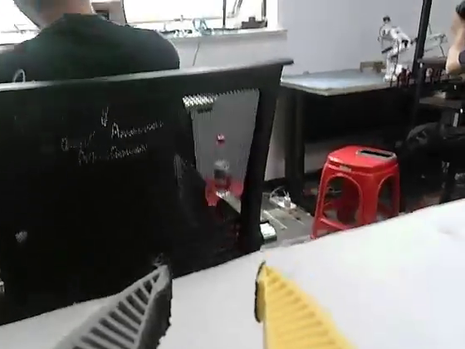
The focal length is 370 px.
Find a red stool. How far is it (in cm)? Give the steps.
Location: (358, 187)
Endpoints: (318, 191), (399, 191)
Span in pixels = 399 - 318 = 81 px
Physical span ≈ 34.7 cm
Distance = focal length · physical span / span in pixels = 370 · 34.7 / 81 = 158.5 cm
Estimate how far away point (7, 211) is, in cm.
53.1
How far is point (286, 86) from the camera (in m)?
1.96
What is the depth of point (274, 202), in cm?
212.1
